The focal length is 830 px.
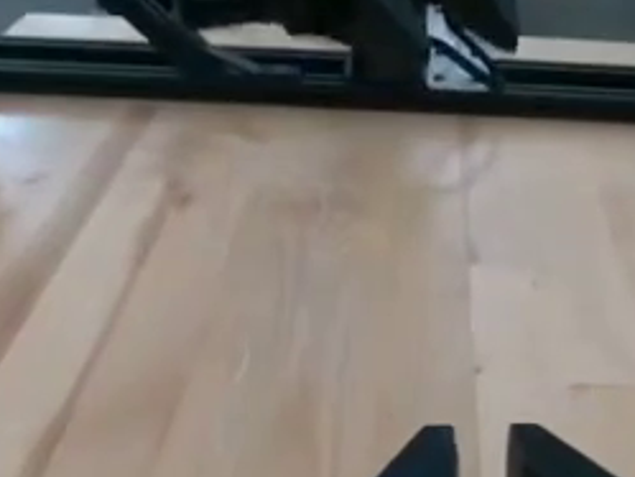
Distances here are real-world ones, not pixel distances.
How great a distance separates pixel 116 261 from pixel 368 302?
0.484ft

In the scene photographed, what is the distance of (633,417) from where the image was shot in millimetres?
366

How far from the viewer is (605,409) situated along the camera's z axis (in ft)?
1.213

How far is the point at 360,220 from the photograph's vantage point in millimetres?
516

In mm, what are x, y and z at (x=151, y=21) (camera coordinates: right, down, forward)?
(-120, -158, 640)

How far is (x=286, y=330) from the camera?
0.426 metres

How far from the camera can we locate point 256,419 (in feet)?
1.224

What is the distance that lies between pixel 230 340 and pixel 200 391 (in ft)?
0.125

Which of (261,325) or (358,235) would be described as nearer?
(261,325)

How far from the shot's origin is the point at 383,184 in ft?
1.811

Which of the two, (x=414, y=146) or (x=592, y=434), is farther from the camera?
(x=414, y=146)

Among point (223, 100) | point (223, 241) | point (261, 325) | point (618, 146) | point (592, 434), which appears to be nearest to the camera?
point (592, 434)

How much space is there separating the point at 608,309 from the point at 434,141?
0.707 feet

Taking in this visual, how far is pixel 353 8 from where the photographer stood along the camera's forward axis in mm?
308

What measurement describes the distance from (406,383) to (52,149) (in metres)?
0.334

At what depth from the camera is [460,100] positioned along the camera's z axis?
639 millimetres

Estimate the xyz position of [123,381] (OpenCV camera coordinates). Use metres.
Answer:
(-0.091, 0.068, 0.397)

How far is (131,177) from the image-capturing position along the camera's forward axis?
566mm

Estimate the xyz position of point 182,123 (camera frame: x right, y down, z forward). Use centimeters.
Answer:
(-9.8, -8.3, 63.3)

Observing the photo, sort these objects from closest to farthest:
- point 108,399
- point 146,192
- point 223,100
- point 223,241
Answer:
point 108,399 → point 223,241 → point 146,192 → point 223,100

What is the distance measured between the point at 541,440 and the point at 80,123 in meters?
0.583

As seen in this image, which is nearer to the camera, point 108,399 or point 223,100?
point 108,399

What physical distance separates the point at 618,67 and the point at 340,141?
25.0 centimetres
